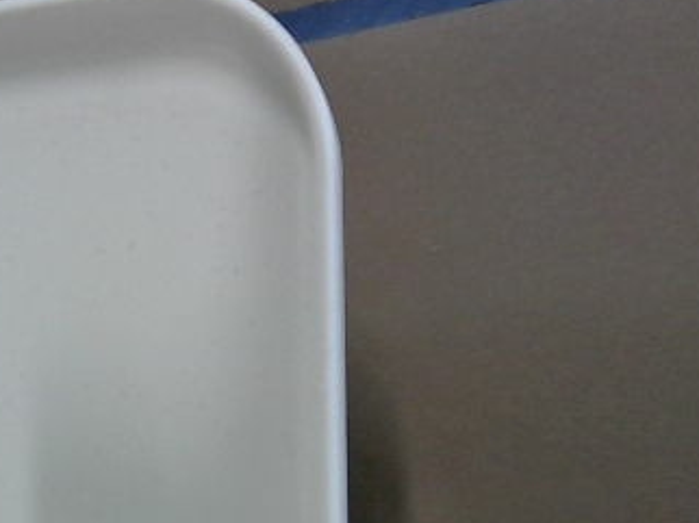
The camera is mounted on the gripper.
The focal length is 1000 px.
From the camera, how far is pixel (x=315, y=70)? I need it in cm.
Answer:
Approximately 26.1 centimeters.
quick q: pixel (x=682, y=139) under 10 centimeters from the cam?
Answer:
Nope
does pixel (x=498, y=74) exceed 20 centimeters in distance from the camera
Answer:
Yep
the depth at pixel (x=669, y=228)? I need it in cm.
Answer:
The depth is 22.9 centimeters.
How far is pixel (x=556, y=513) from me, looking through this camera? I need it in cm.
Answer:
The depth is 23.4 centimeters.
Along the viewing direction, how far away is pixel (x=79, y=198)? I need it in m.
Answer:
Somewhere near 0.222 meters.
